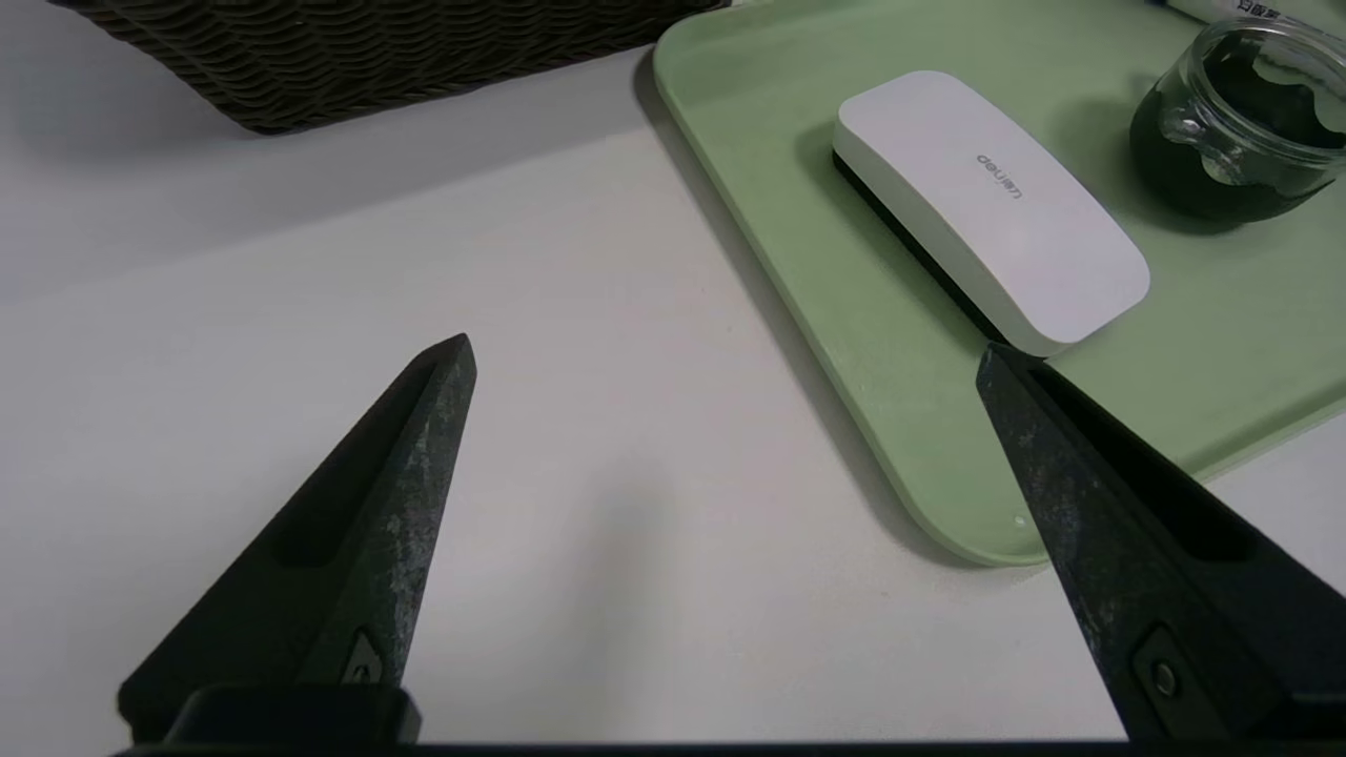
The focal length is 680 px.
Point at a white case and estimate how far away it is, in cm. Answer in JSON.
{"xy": [988, 205], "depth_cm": 24.4}
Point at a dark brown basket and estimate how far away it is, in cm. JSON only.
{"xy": [347, 53], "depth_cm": 24.9}
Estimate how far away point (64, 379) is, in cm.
22.9
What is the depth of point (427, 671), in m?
0.196
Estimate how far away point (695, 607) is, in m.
0.209
